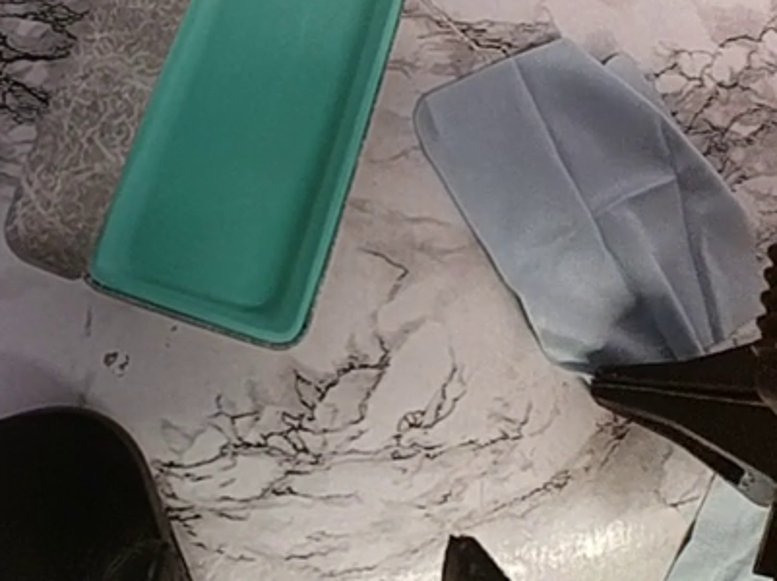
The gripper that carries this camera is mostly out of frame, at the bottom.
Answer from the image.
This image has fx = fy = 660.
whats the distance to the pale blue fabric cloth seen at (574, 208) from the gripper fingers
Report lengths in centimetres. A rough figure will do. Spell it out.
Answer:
seventeen centimetres
